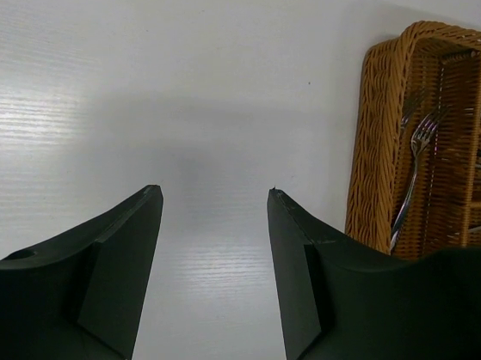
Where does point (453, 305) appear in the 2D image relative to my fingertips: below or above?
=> below
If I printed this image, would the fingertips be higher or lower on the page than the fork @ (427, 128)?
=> lower
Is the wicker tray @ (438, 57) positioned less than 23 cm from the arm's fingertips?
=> no
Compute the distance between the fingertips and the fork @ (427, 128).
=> 35.6 cm
